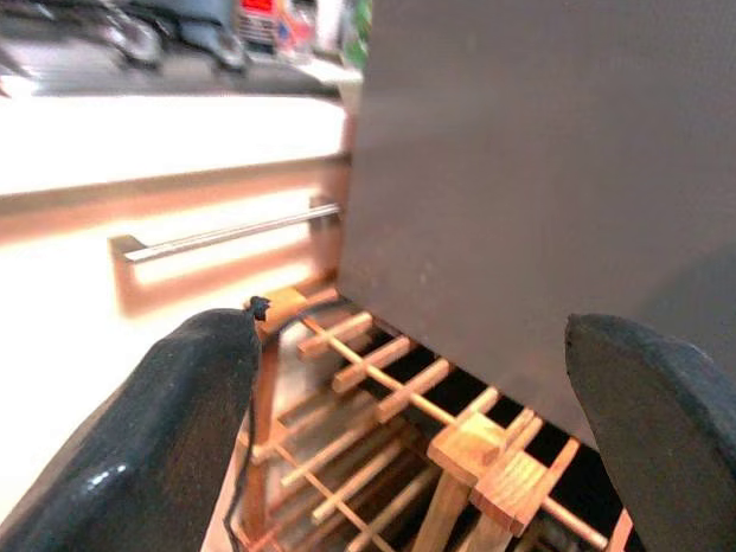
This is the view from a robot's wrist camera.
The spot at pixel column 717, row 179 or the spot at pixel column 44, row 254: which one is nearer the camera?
the spot at pixel column 717, row 179
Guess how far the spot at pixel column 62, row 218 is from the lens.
30.1 cm
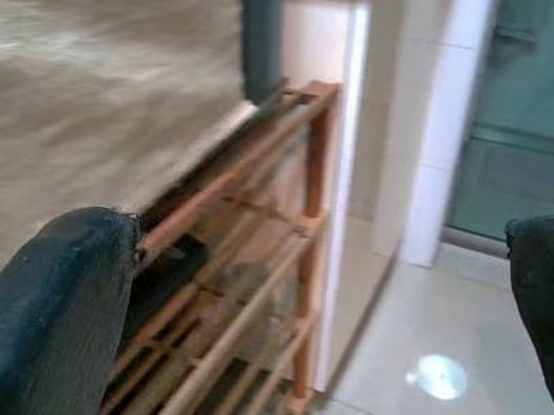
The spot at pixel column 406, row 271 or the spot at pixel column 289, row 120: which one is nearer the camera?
the spot at pixel column 289, row 120
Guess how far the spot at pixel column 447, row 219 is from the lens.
141.2 cm
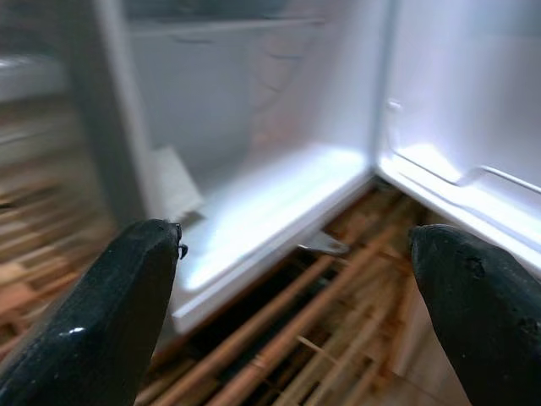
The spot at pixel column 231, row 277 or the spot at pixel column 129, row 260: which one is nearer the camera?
the spot at pixel column 129, row 260
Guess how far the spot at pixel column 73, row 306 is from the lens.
6.0 cm
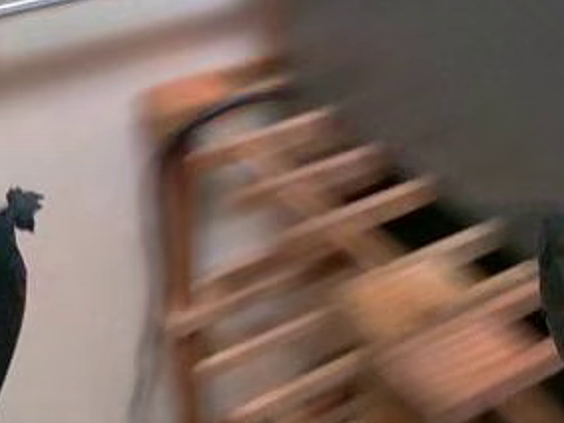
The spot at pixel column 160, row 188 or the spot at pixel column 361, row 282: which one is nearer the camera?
the spot at pixel column 361, row 282
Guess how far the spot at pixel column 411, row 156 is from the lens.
45.5 cm
